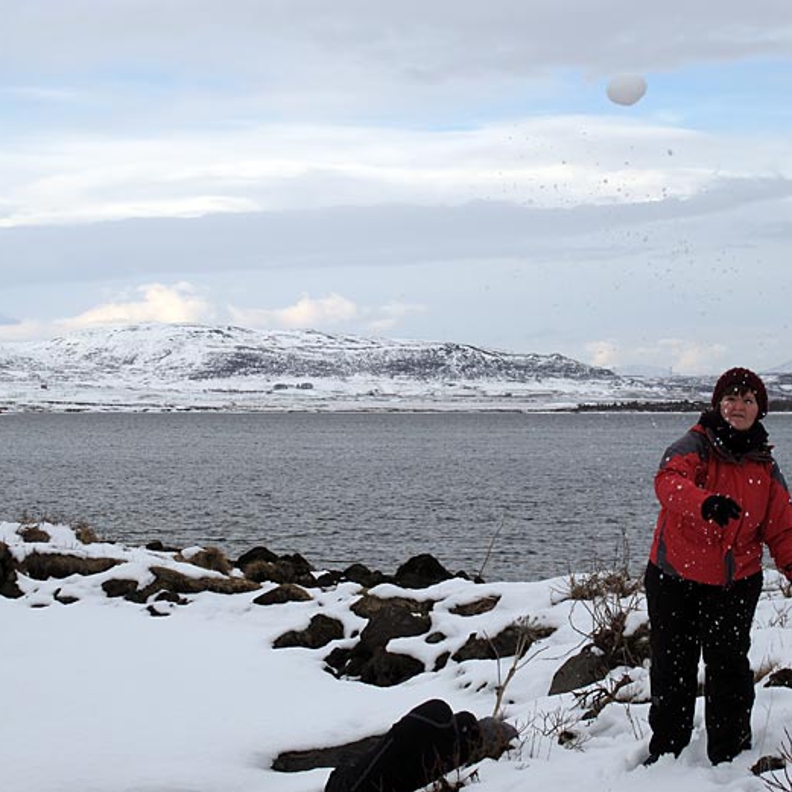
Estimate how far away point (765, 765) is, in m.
5.254
